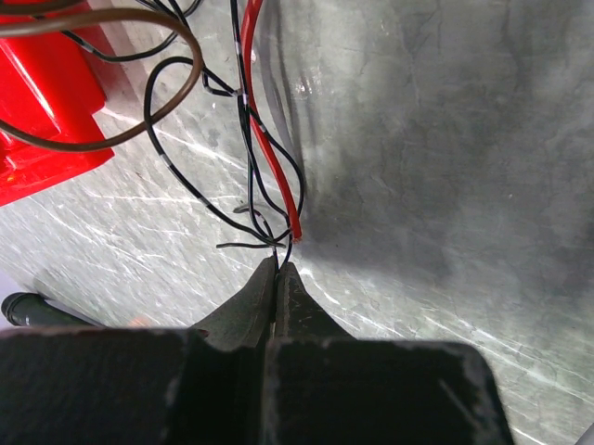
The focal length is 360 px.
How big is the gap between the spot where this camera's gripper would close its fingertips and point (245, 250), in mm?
34

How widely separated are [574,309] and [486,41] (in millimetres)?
86

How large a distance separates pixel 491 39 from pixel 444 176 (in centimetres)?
3.6

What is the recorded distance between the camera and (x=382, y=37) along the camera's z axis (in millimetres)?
84

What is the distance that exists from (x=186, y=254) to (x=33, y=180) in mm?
100

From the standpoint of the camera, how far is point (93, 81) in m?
0.139

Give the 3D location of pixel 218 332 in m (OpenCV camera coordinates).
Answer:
(-0.016, 0.023, 0.076)

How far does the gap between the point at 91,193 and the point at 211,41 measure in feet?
0.499

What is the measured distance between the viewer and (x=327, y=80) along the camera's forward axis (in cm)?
9.8

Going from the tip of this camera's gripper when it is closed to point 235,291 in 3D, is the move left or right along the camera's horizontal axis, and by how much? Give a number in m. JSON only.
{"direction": "left", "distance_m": 0.030}

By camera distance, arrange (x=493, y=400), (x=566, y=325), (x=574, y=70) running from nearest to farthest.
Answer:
(x=493, y=400), (x=574, y=70), (x=566, y=325)

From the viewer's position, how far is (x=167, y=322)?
0.320 metres

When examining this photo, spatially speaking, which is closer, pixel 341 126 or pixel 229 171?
pixel 341 126

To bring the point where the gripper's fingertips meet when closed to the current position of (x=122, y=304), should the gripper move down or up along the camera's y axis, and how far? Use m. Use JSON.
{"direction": "down", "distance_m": 0.060}

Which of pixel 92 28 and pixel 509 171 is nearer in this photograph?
pixel 509 171

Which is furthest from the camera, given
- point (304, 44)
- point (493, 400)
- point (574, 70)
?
point (304, 44)

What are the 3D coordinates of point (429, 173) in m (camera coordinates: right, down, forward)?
(0.038, -0.014, 0.102)

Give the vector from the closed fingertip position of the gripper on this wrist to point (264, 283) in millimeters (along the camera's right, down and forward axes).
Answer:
(-4, 0, -37)

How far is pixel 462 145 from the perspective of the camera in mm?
93

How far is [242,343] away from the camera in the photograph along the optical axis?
6.8 centimetres

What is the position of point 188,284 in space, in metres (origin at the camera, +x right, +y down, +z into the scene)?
(-0.071, 0.039, 0.240)

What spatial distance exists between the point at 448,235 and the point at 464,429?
92mm

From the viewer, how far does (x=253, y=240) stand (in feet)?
0.549

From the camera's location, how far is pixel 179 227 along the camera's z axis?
0.193 m

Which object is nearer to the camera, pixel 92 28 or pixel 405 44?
pixel 405 44

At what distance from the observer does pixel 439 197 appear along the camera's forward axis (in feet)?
0.348

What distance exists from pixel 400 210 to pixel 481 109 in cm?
4.0
